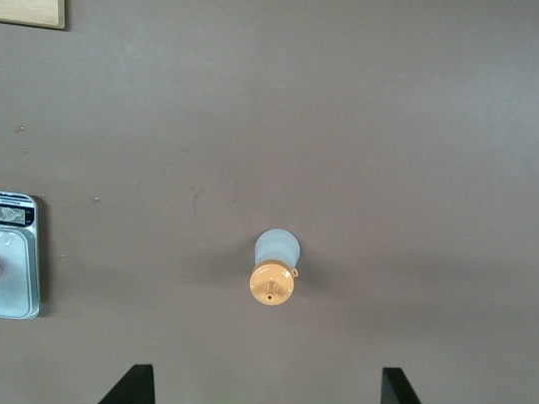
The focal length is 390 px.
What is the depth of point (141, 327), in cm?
65.2
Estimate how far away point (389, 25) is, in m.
0.544
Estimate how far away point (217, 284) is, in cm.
63.4
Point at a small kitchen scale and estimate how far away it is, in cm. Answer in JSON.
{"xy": [5, 217], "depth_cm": 58.4}
